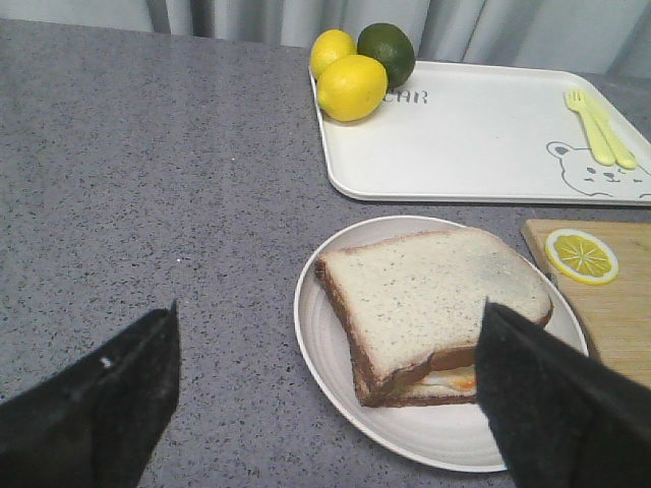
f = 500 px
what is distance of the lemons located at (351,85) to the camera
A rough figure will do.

It's about 50 centimeters away.

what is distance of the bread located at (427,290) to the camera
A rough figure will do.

It's about 32 centimeters away.

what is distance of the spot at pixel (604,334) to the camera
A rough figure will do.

It's about 36 centimeters away.

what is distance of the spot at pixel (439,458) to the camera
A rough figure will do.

It's about 28 centimeters away.

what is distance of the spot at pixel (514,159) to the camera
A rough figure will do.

It's about 53 centimeters away.

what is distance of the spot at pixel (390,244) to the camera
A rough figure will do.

It's about 36 centimeters away.

